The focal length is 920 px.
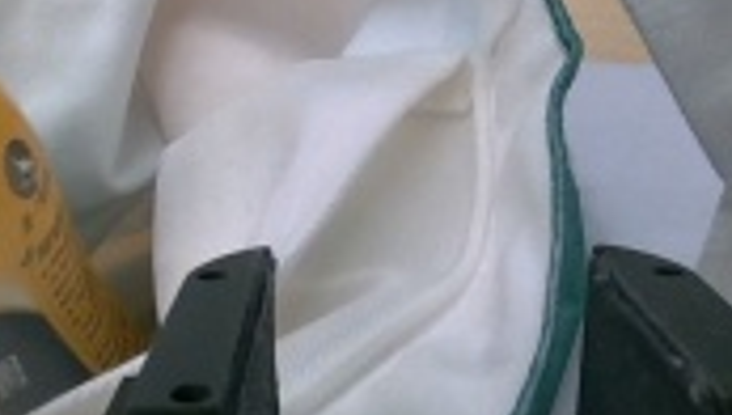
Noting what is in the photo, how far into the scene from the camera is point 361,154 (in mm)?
198

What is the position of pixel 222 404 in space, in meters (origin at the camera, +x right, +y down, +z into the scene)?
(-0.012, 0.016, 0.074)

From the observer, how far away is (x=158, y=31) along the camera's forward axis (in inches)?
9.68

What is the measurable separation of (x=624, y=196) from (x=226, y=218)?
0.432 feet

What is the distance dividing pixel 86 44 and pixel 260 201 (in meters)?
0.063

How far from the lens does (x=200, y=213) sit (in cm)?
21.5

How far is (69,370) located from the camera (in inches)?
7.42

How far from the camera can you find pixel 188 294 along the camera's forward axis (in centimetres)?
9.6

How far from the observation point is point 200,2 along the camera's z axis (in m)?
0.247

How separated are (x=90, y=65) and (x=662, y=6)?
5.53 inches

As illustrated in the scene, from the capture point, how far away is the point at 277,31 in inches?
9.67

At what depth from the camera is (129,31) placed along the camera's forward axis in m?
0.230

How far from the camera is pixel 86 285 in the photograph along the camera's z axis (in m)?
0.193

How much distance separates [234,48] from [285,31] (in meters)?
0.014

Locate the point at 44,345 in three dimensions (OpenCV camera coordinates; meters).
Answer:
(-0.064, 0.028, 0.181)

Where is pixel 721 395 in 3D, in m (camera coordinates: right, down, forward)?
(0.028, 0.015, 0.072)
